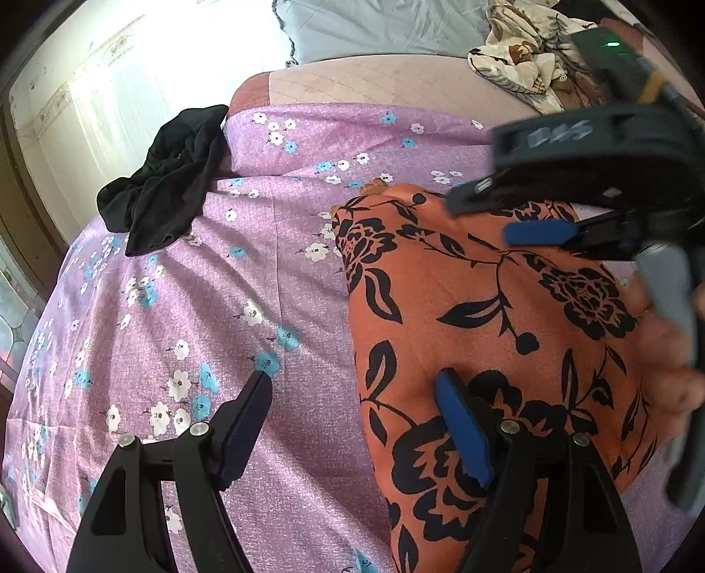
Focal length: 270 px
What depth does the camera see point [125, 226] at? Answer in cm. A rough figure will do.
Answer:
I'd say 32 centimetres.
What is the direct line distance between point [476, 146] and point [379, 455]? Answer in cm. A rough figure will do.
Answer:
It's about 48 centimetres.
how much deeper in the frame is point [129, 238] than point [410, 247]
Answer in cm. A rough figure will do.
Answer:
About 15 centimetres further away.
